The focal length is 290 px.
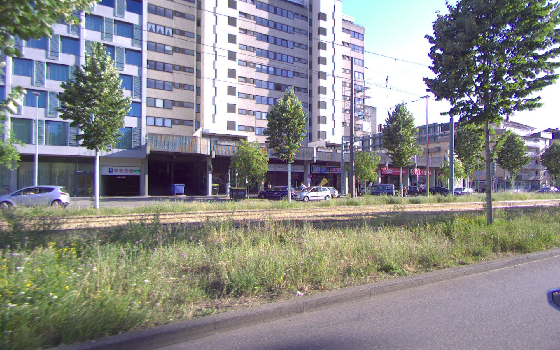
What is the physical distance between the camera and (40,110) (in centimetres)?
2838

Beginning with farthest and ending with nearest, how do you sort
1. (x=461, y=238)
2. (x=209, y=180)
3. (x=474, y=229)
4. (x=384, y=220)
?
(x=209, y=180)
(x=384, y=220)
(x=474, y=229)
(x=461, y=238)

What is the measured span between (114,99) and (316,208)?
10.9 m

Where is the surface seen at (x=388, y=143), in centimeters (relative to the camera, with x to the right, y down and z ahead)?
(806, -245, 2186)

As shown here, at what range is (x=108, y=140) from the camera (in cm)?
1299

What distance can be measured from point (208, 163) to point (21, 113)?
18.3 metres

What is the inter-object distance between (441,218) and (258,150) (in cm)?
2464

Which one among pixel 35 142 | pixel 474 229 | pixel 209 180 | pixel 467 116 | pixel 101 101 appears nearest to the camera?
pixel 474 229

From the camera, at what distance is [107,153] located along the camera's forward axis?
101ft

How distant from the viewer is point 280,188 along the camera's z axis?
32.6 meters

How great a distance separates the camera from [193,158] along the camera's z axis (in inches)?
1697

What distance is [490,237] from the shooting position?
20.9ft

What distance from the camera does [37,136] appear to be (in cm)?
2813

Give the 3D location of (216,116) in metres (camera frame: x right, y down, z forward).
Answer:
(-10.48, -9.33, 45.70)

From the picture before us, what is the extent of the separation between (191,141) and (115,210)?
20897mm

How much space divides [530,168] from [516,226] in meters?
91.1

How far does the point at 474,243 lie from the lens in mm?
5987

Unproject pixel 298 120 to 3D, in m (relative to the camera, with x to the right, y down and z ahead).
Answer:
(0.99, -3.33, 17.44)

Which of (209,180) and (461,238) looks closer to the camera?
(461,238)

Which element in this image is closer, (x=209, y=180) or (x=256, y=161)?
(x=256, y=161)

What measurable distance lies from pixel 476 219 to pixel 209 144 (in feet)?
101

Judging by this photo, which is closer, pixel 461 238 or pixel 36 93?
pixel 461 238

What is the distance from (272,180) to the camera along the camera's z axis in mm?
46590
